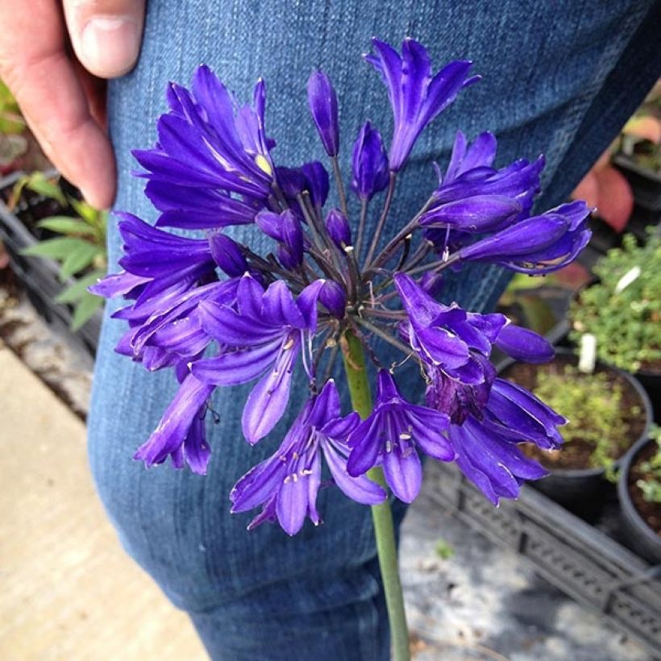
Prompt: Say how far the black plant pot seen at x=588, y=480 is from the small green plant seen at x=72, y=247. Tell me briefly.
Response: Approximately 16.2 inches.

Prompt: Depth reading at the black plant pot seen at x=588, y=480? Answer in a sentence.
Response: I'd estimate 34.1 inches.

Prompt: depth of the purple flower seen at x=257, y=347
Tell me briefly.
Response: 19.3 inches or so.

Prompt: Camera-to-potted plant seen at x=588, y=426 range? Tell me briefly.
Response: 35.5 inches.

